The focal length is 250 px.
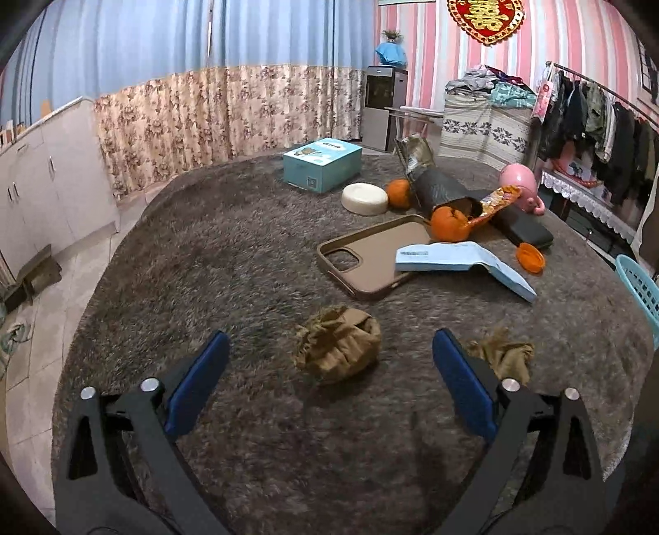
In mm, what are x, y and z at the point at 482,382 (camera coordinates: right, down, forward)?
(52, 40, 67)

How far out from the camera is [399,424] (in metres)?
0.121

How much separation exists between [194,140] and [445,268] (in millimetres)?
2303

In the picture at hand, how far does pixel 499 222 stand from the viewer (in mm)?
294

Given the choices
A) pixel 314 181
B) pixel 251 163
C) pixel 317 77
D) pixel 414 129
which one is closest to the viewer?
pixel 314 181

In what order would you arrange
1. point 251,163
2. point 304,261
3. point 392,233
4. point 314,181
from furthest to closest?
point 251,163 → point 314,181 → point 392,233 → point 304,261

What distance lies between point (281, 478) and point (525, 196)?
1.558ft

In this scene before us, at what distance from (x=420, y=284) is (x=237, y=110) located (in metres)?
2.397

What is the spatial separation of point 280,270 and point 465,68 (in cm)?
285.4

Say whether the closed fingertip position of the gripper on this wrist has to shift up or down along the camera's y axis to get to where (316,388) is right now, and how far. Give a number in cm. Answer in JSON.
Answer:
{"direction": "down", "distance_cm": 4.2}

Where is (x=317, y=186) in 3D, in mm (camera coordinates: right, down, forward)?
(-16, -105, 342)

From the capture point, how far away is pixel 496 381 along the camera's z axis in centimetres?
6.6

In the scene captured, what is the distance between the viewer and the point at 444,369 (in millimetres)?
95

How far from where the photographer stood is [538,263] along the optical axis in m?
0.227

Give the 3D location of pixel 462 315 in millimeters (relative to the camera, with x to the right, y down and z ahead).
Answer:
(107, 43, 183)

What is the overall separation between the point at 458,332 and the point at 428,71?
3012 mm

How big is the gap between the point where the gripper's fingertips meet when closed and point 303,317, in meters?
0.055

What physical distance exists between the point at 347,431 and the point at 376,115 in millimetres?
3005

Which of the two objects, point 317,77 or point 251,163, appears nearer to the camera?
point 251,163

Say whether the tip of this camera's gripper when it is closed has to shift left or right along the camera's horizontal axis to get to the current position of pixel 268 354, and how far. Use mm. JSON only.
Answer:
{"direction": "left", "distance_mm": 40}

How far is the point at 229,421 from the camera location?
0.390 feet

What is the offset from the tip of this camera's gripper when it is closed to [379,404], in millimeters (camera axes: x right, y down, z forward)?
(30, 50, 2)

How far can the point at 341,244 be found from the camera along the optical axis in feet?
0.828

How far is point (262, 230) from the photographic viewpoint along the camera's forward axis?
27.0 centimetres

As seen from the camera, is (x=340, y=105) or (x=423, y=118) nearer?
(x=423, y=118)

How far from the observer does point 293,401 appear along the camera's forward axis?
0.438 feet
